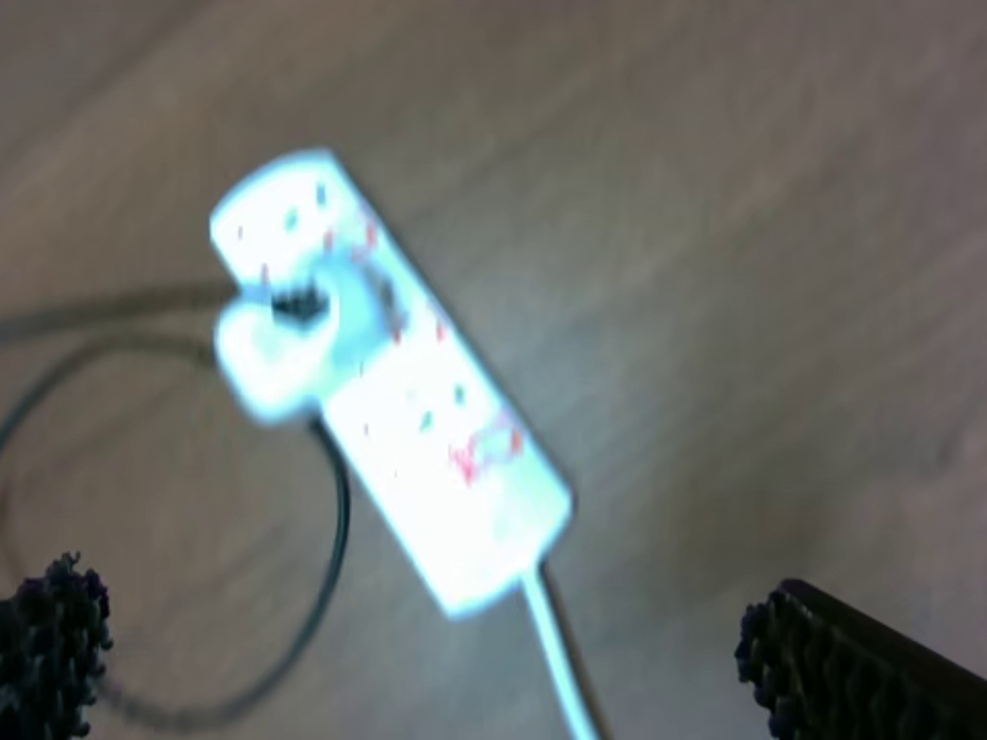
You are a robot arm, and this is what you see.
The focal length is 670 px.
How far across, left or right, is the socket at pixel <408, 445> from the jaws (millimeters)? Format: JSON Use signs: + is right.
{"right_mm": -16}
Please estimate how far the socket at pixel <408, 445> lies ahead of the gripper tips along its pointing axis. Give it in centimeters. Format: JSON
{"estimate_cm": 16.5}
